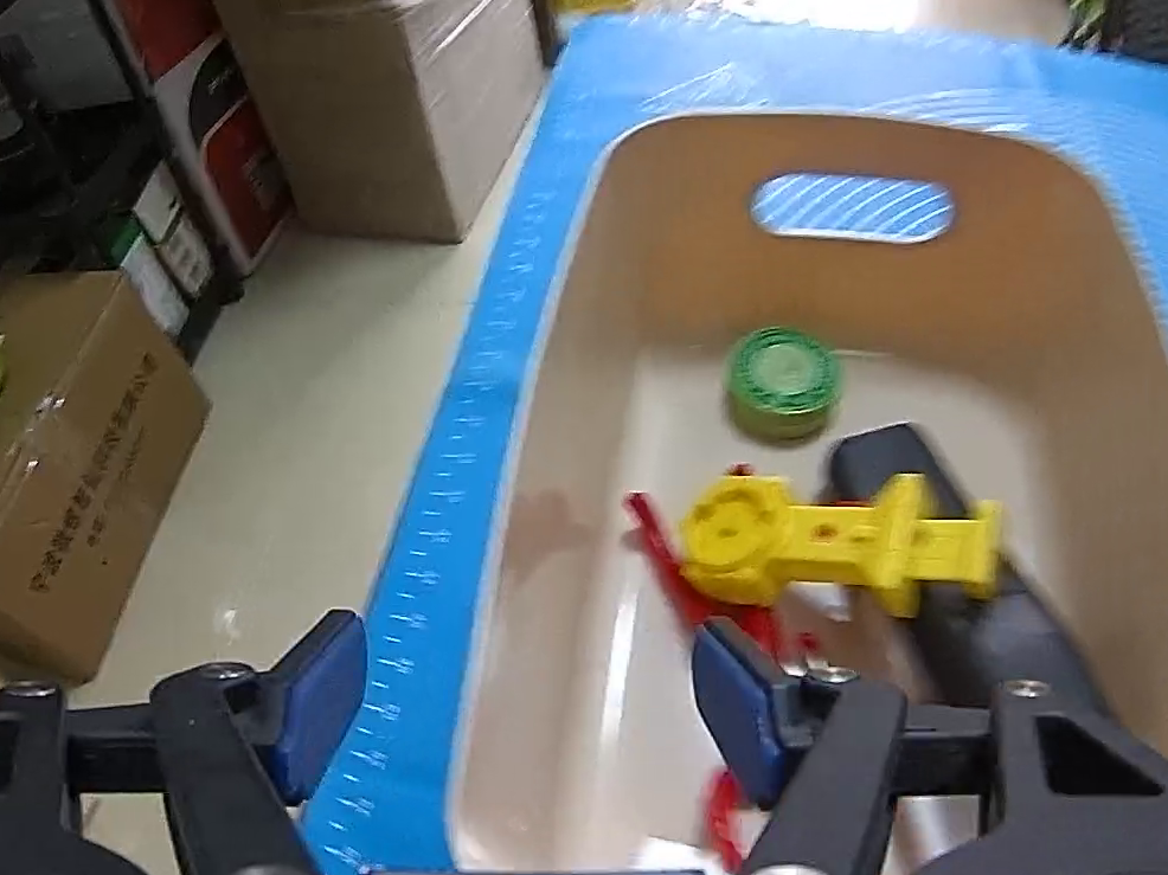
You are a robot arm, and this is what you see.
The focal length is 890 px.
Q: If the photo were rotated a quarter turn clockwise, would the black rack at column 25, row 122 end up nearer the top or bottom?
a) top b) bottom
A: a
Q: If air were blown at the round green tin at column 783, row 383 from the outside inward toward the photo's middle, which way would the round green tin at column 783, row 383 be pushed, left or right?
a) right b) left
A: b
